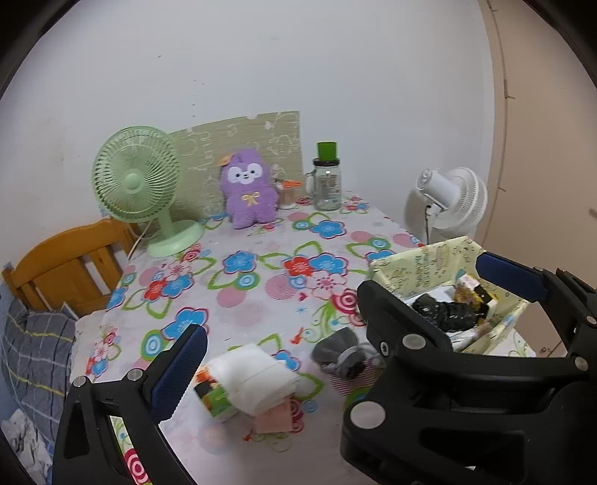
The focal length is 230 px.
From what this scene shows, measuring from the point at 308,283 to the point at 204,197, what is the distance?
45.8 cm

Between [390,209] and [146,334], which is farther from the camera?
[390,209]

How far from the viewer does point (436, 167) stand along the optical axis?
81.9 cm

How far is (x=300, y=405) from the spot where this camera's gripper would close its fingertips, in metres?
0.157

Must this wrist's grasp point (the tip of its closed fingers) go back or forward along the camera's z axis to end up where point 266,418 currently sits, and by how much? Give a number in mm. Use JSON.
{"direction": "forward", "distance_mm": 75}

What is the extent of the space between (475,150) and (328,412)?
50.15 inches

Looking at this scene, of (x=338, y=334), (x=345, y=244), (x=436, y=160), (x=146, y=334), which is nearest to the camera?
(x=338, y=334)

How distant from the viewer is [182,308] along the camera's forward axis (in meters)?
0.356

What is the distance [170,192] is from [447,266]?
21.50 inches

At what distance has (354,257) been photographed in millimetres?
441

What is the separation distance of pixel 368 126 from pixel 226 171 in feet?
1.601

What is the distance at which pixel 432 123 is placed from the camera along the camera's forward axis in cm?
69.6

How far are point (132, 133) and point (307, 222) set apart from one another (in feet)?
1.520

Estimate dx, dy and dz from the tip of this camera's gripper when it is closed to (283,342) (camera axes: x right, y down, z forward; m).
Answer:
(-0.024, 0.076, 0.166)

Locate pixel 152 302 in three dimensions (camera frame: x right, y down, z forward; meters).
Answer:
(-0.285, 0.080, 0.369)

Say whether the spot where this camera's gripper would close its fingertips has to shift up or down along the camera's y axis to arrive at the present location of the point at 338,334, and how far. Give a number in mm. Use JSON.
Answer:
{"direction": "down", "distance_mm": 53}

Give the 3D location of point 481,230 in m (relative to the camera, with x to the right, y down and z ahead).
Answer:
(1.055, -0.180, 1.033)

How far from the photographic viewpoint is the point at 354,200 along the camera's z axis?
0.678 meters

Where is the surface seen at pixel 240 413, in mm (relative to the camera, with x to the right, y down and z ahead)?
(-69, 175, 214)

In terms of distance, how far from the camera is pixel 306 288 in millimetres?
381

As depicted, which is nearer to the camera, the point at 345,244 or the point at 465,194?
the point at 345,244

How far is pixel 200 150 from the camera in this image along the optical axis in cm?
56.0

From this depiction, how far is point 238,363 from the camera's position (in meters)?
0.225

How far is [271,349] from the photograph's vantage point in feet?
0.944

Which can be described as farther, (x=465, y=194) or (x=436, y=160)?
(x=436, y=160)

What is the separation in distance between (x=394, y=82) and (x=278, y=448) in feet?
3.216

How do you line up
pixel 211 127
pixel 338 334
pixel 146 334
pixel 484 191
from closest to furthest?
1. pixel 338 334
2. pixel 146 334
3. pixel 211 127
4. pixel 484 191
